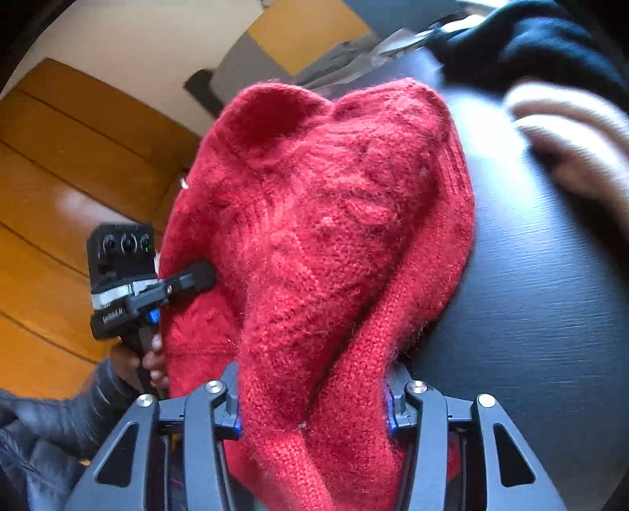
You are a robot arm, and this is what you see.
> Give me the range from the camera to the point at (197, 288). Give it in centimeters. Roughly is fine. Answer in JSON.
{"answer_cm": 18}
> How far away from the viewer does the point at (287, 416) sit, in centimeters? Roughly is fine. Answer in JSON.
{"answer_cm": 8}
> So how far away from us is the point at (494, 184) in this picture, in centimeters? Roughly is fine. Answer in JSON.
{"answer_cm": 12}
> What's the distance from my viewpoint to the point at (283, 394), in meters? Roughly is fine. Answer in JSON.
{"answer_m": 0.08}
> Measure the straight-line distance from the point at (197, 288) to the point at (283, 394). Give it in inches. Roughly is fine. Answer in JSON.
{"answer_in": 5}
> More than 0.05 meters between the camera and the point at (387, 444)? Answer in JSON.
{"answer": true}
